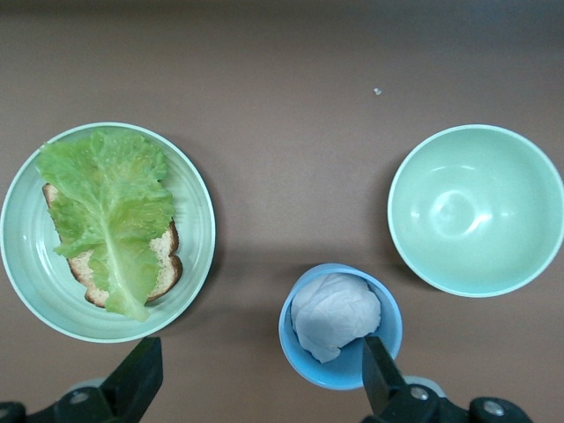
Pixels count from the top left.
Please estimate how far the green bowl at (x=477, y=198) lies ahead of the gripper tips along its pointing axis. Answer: 142 millimetres or so.
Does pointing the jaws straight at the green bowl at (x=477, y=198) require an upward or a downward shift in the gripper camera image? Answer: It's up.
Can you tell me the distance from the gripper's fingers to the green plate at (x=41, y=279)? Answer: Around 268 millimetres, I'd say.
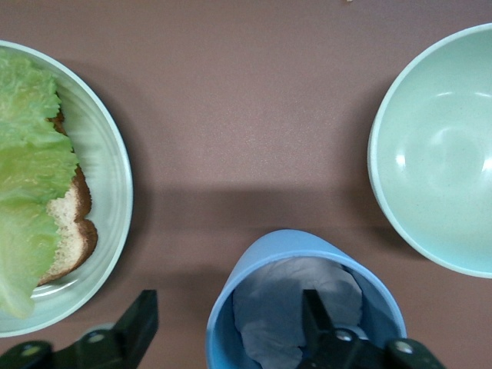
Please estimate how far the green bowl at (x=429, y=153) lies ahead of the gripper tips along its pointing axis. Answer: 40 millimetres or so.
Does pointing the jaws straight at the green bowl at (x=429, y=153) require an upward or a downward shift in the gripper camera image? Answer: It's up.
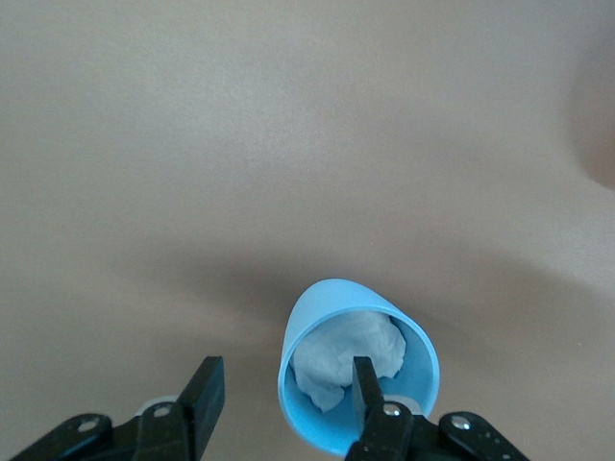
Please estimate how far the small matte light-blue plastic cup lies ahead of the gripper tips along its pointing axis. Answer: 36 millimetres or so.
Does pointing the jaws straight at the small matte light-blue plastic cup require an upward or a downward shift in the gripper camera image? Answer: It's down.
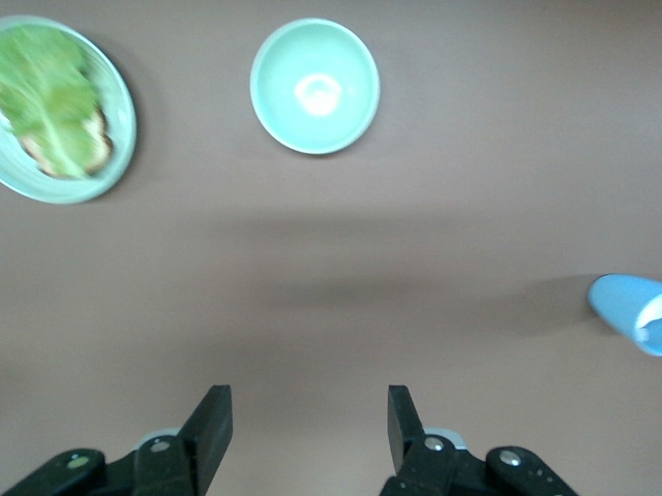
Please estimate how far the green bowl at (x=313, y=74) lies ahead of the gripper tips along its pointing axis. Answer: 313 millimetres or so.
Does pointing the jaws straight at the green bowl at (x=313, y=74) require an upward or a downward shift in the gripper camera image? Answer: It's up.
